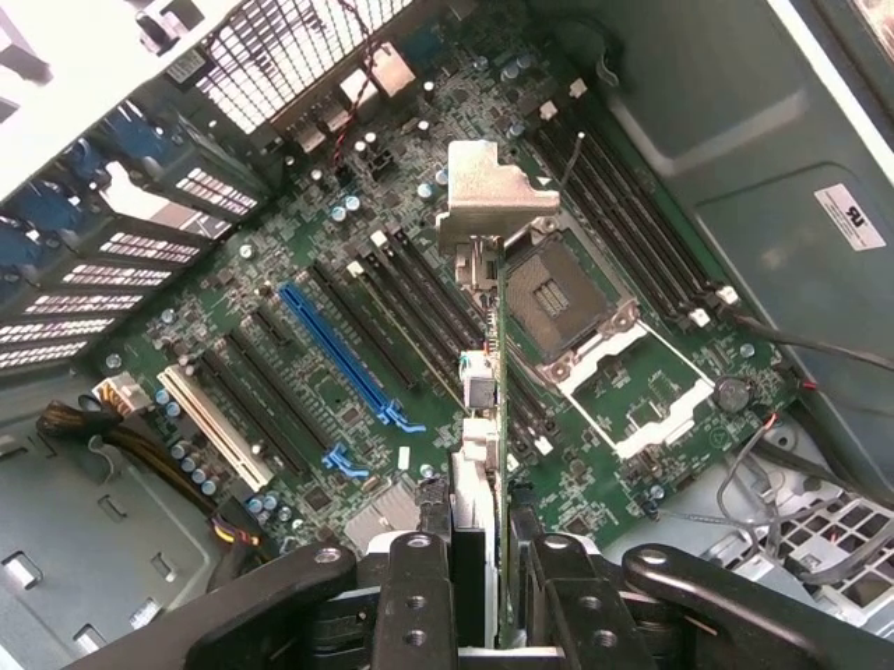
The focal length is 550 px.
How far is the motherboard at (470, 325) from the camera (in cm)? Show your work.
True size ≈ 30.5 cm
Edges: (249, 509), (652, 175)
Apparent size = √((652 − 249)² + (509 − 175)²) = 523 px
Depth = focal length × true size / apparent size = 550 × 30.5 / 523 = 32.1 cm
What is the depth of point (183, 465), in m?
0.32
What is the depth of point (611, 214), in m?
0.32
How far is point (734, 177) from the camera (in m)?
0.26
